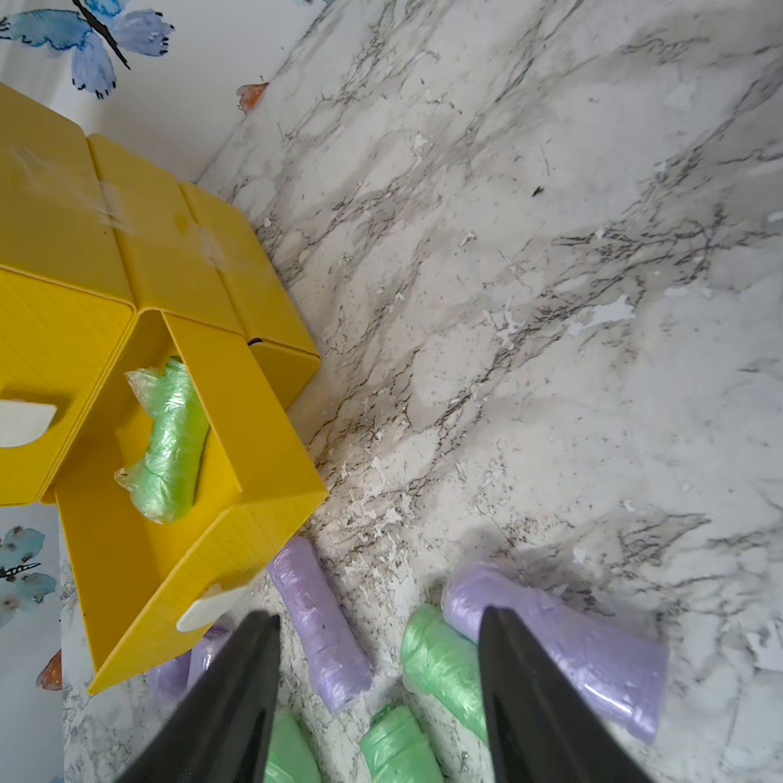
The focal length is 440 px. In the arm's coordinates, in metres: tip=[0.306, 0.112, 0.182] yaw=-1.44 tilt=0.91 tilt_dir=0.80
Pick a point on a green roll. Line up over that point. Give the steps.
Green roll: pixel (162, 479)
Going straight down, the gripper lands at: (579, 550)
Error right in the image ≈ -0.233 m
Error up in the image ≈ 0.033 m
Image right, in the arm's axes = (cos(yaw), sin(yaw)) = (cos(-1.44), sin(-1.44)) = (0.130, -0.991)
Image up, in the arm's axes = (-sin(yaw), cos(yaw)) = (0.991, 0.130)
Move = error right × image right + error up × image up = -0.233 × (0.130, -0.991) + 0.033 × (0.991, 0.130) = (0.002, 0.235) m
New position = tip + move = (0.306, 0.112) + (0.002, 0.235) = (0.308, 0.347) m
Distance to move = √(0.002² + 0.235²) = 0.235 m
Already lined up (within 0.02 m)? 0.235 ≥ 0.02, so no
